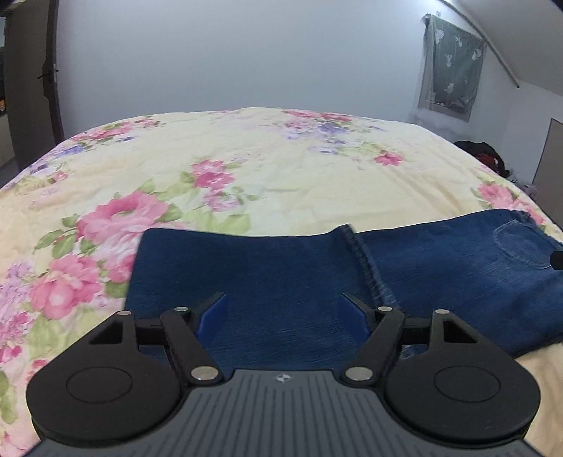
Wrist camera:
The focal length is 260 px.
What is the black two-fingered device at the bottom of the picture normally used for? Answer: It is used to grasp and hold objects.
Checking: how far is the pants at (267, 281) from my camera right now? Answer: About 25.1 centimeters.
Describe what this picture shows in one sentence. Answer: A black gripper is in front of dark blue pants laid out on a bed with a floral cover, with a pale wall behind.
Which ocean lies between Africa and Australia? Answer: The Indian Ocean
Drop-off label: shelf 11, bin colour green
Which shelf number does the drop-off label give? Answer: Shelf 11
What's the camera depth reading for the point at (366, 264)? Answer: About 26.0 centimeters.
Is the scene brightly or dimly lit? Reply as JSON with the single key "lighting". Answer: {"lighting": "bright"}
Tell which is farther away: the bed at (246, 169) or the spot at pixel (97, 49). Answer: The spot at pixel (97, 49).
